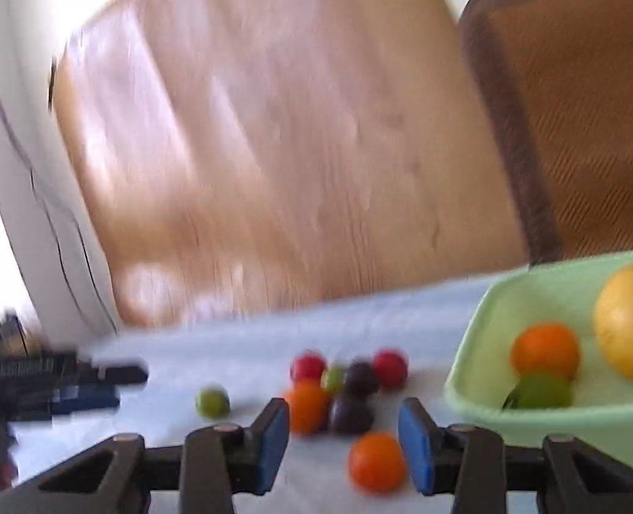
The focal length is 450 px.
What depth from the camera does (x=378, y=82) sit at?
0.475 meters

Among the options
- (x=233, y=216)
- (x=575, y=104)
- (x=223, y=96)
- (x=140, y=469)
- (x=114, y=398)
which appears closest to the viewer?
(x=140, y=469)

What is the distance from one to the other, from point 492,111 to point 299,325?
321 millimetres

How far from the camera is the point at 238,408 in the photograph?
35.3 cm

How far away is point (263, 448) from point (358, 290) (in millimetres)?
490

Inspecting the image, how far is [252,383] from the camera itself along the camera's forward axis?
39.6 centimetres

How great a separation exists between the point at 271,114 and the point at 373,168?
155 millimetres

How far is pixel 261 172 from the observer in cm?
60.0

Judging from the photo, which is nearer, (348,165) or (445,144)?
(445,144)

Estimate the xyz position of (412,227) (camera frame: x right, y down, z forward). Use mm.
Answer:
(110, -35, 516)

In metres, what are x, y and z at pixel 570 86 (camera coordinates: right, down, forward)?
(0.233, -0.166, 0.357)

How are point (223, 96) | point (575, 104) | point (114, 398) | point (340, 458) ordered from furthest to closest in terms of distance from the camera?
point (223, 96)
point (575, 104)
point (114, 398)
point (340, 458)

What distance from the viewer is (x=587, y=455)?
0.071 meters

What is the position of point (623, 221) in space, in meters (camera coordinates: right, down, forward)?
(0.302, -0.042, 0.376)

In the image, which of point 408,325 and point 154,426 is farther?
point 408,325

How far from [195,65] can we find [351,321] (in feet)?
1.372

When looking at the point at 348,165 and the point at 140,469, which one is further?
the point at 348,165

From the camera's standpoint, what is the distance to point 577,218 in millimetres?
400

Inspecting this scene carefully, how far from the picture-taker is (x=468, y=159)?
1.486ft

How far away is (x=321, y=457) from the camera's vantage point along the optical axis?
0.250m

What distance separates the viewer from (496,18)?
36.2 cm

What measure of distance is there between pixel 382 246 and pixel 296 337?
0.507ft

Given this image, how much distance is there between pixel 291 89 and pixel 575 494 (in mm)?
541
